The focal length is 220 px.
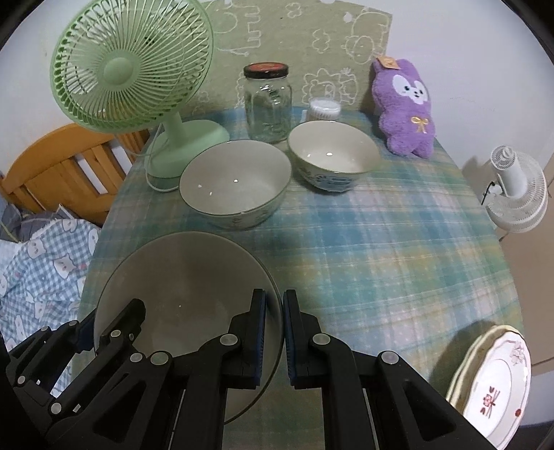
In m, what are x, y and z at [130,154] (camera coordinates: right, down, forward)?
(-0.374, -0.189, 0.462)

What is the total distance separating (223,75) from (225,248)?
1.361 feet

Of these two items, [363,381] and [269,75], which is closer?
[363,381]

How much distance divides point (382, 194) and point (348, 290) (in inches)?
6.58

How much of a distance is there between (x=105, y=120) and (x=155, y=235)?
17.5 cm

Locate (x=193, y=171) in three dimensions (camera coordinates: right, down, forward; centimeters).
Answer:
(-10.0, -6.6, 24.9)

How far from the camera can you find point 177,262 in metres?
0.149

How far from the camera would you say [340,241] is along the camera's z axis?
10.37 inches

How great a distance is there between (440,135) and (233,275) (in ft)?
2.239

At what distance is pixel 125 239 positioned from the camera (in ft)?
0.880

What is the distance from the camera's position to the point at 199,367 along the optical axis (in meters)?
0.059

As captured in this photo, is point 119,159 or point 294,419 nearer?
point 294,419

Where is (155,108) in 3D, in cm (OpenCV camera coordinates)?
(-14.9, -14.7, 21.8)

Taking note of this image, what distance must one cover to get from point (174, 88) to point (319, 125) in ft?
0.681

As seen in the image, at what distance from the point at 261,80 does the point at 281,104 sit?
0.052 metres

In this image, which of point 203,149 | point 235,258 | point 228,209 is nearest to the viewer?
point 235,258

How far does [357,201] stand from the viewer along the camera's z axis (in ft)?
0.988

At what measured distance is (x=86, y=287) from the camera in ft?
0.725

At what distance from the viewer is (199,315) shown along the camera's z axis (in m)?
0.153

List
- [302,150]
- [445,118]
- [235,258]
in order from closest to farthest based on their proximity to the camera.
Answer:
1. [235,258]
2. [302,150]
3. [445,118]

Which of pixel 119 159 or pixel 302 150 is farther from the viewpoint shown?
pixel 119 159

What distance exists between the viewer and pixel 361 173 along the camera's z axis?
0.236 m

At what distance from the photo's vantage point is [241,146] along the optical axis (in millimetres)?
271
